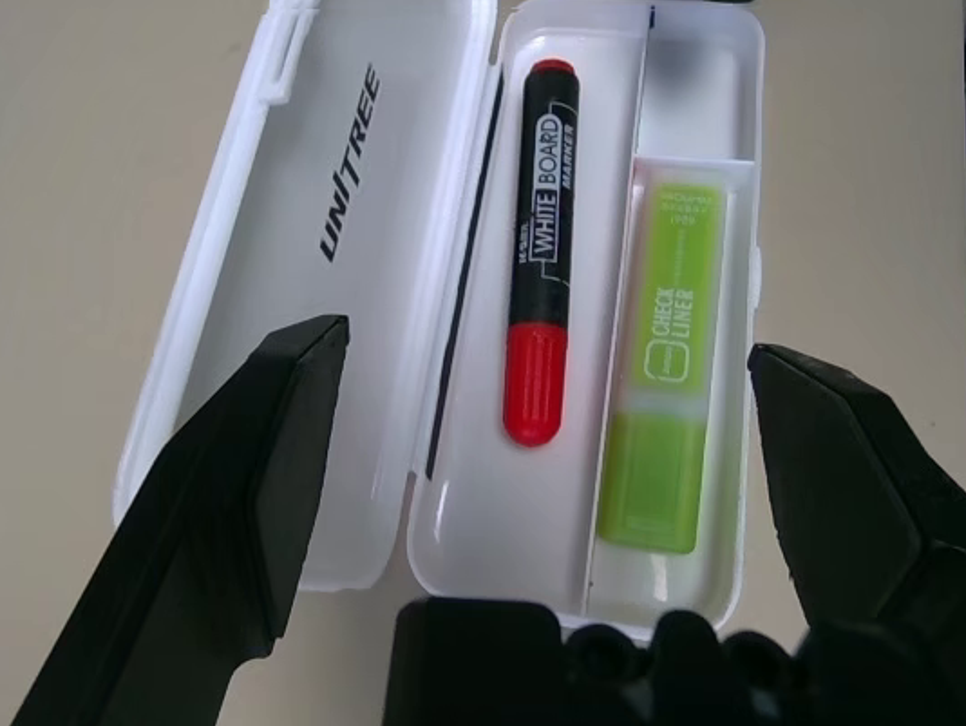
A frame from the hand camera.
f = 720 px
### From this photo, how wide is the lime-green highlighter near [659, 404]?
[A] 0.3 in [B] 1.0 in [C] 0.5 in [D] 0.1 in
[B]

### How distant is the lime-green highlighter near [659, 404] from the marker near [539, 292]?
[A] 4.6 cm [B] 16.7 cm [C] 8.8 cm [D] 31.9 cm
[A]

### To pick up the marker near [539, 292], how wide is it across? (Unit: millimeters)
16 mm

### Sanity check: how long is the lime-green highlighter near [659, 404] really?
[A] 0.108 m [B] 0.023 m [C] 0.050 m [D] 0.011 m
[A]

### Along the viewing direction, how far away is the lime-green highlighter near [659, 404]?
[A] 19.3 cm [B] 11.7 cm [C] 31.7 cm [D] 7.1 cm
[A]

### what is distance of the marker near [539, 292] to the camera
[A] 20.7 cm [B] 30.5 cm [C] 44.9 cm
[A]

